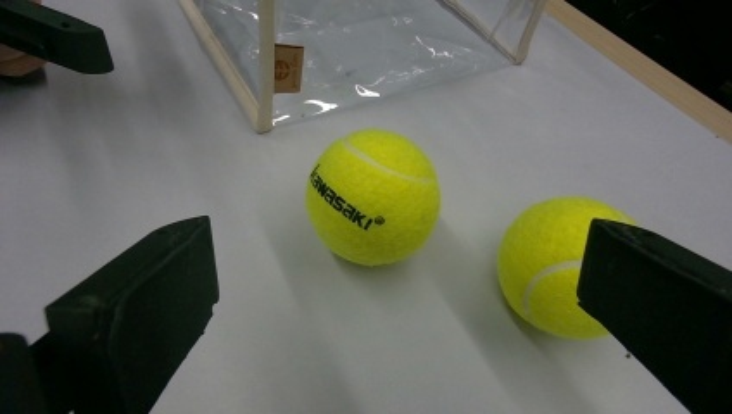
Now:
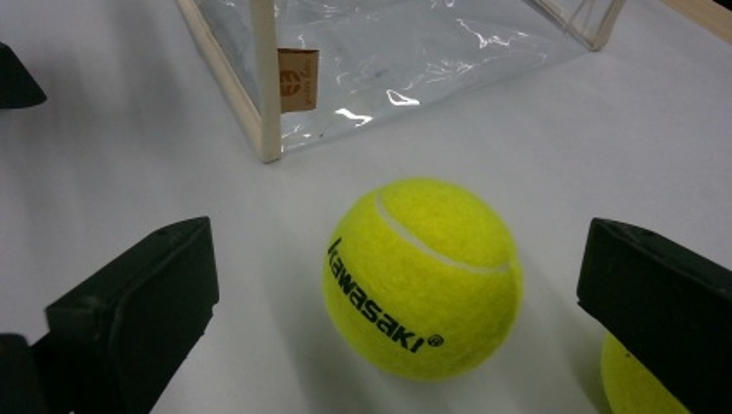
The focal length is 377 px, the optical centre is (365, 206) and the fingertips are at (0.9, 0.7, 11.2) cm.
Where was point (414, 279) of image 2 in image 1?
[366, 180]
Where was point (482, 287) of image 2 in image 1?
[409, 187]
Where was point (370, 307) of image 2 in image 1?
[338, 201]
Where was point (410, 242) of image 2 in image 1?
[364, 159]
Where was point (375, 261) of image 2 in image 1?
[341, 171]
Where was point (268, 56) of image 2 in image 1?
[267, 46]
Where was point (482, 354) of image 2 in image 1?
[411, 234]
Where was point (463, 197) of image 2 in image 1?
[399, 137]
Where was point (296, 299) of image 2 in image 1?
[283, 224]
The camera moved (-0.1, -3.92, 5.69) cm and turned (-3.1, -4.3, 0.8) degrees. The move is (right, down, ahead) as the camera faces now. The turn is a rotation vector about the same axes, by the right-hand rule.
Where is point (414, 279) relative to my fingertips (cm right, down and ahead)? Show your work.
Same point in image 1: (366, 180)
Lens distortion: small
Without the rotation = (366, 180) rotated by (3.1, 4.3, -0.8) degrees = (394, 159)
Parallax in y = 159 - 279 = -120 px
Pixels from centre = 159 - 206 = -47 px
Depth = (focal length * move down - pixels from centre * move ahead) / parallax = (377 * (-3.92) - (-47) * 5.69) / (-120) = (-1477.84 - (-267.43)) / (-120) = -1210.41 / (-120) = 10.1 cm
Right of the camera = (x - centre x) * depth / focal length = (414 - 365) * 10.1 / 377 = 1.3 cm
Down from the camera = (y - centre y) * depth / focal length = (279 - 206) * 10.1 / 377 = 2.0 cm
Offset = (right, down, depth) - fingertips = (1.3, 2.0, 10.1) - (0.9, 0.7, 11.2) = (0.4, 1.3, -1.1) cm
If I closed now, would that point be between the fingertips? yes
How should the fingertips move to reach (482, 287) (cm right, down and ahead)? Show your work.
Same point in image 1: (409, 187)
Lens distortion: small
Without the rotation = (409, 187) rotated by (3.1, 4.3, -0.8) degrees = (438, 165)
Parallax in y = 165 - 287 = -122 px
Pixels from centre = 165 - 206 = -41 px
Depth = (focal length * move down - pixels from centre * move ahead) / parallax = (377 * (-3.92) - (-41) * 5.69) / (-122) = (-1477.84 - (-233.29)) / (-122) = -1244.55 / (-122) = 10.2 cm
Right of the camera = (x - centre x) * depth / focal length = (482 - 365) * 10.2 / 377 = 3.2 cm
Down from the camera = (y - centre y) * depth / focal length = (287 - 206) * 10.2 / 377 = 2.2 cm
Offset = (right, down, depth) - fingertips = (3.2, 2.2, 10.2) - (0.9, 0.7, 11.2) = (2.3, 1.5, -1.0) cm
If I closed now, would that point be between the fingertips? maybe
